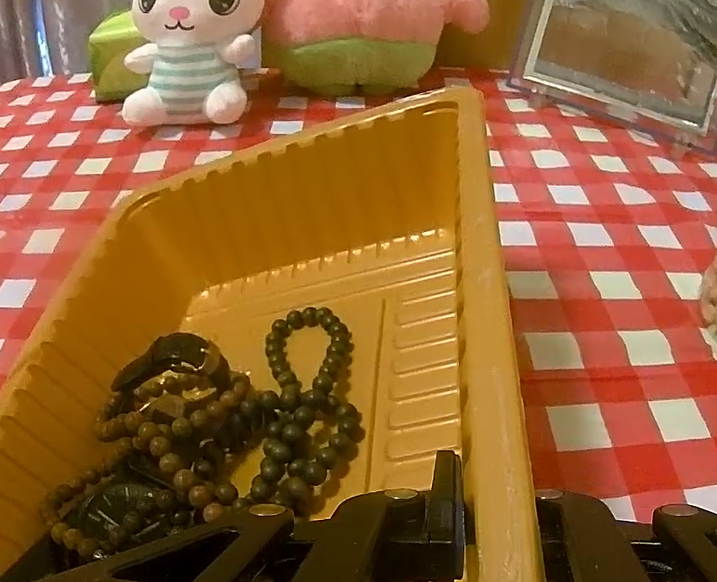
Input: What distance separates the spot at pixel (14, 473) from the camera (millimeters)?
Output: I'd estimate 182 millimeters.
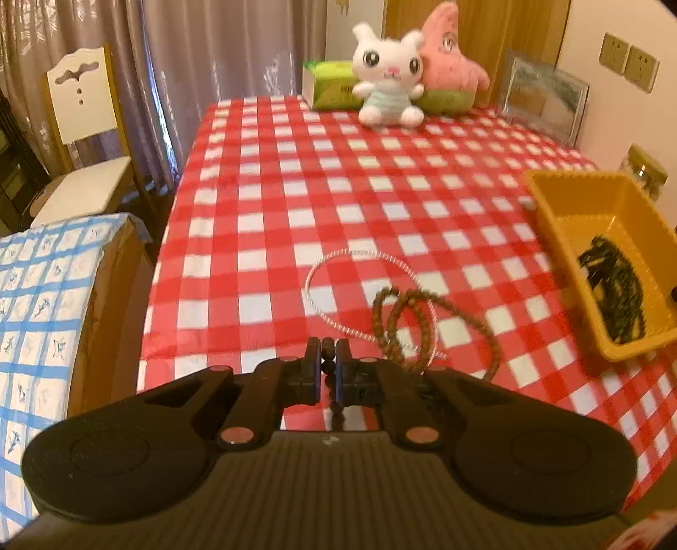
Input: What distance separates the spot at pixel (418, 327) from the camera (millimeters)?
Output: I'd estimate 256 millimeters.
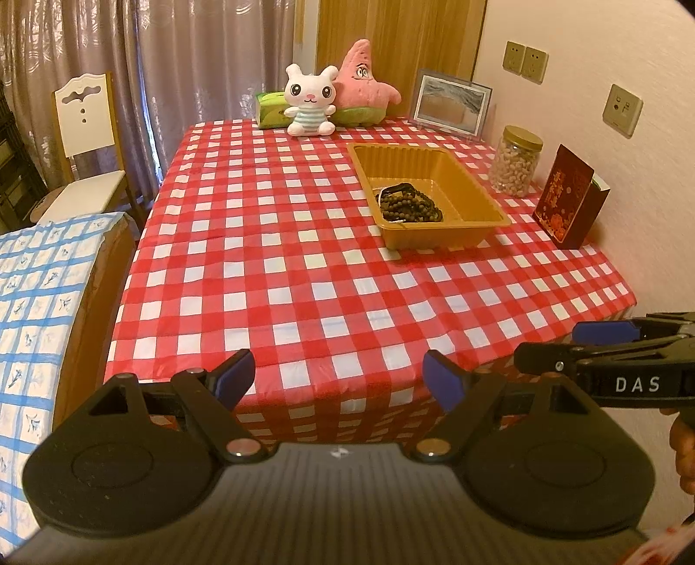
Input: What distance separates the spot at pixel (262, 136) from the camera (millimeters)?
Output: I'd estimate 728 millimeters.
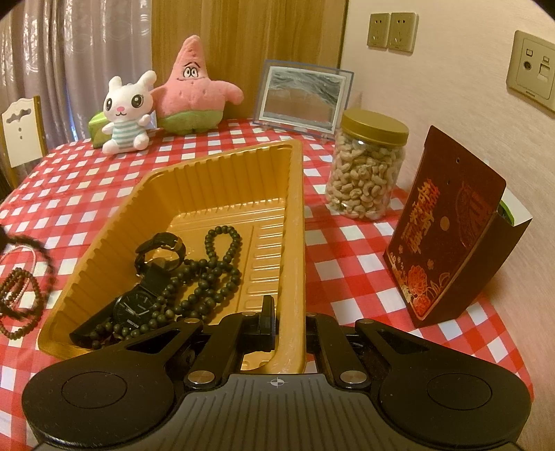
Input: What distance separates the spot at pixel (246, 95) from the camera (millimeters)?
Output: I'd estimate 607 millimeters.
